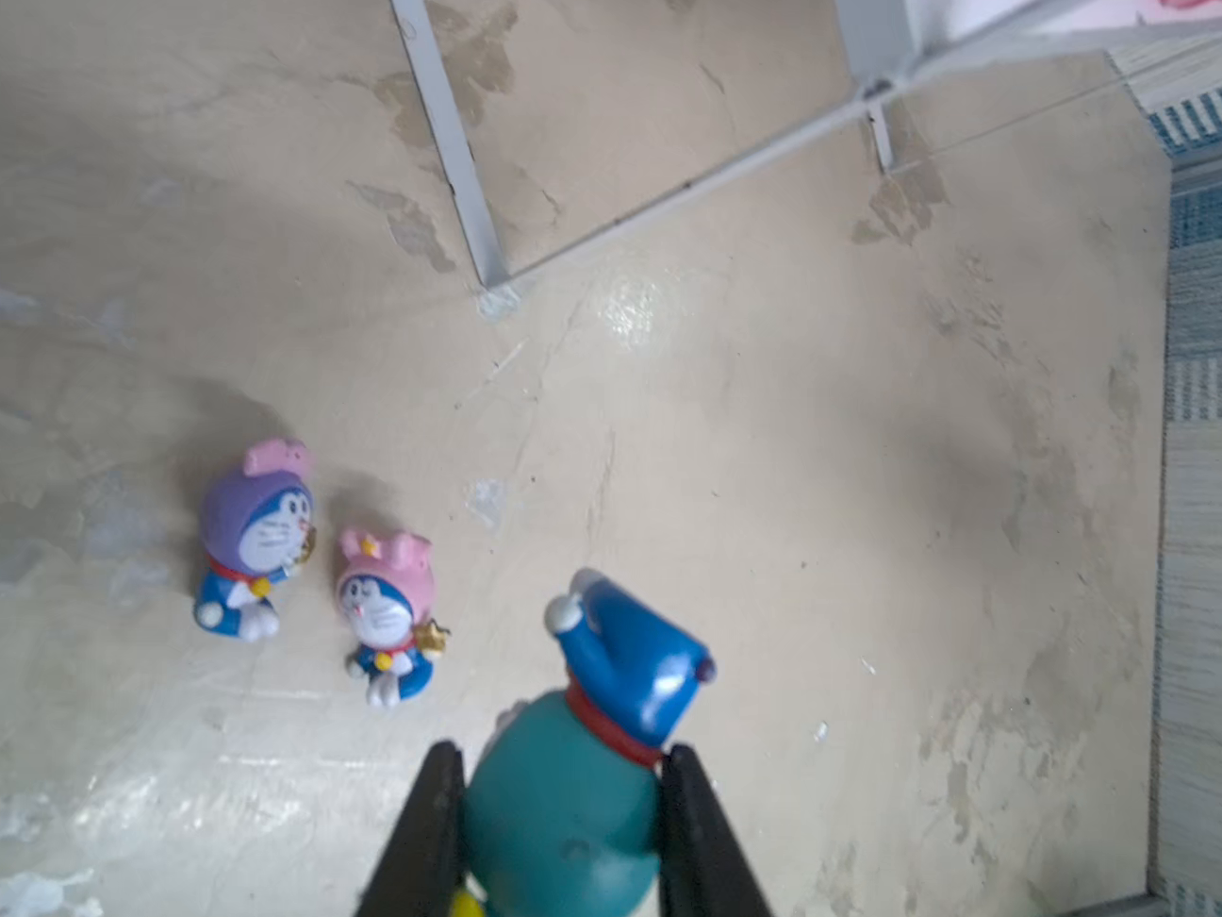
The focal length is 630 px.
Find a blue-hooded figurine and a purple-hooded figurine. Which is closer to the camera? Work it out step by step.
Blue-hooded figurine: at (559, 808), depth ≈ 8.1 cm
Purple-hooded figurine: at (257, 505), depth ≈ 16.8 cm
Depths: 8.1 < 16.8
Closer to the camera: blue-hooded figurine
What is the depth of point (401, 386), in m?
0.219
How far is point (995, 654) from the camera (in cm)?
44.2
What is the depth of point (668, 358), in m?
0.286
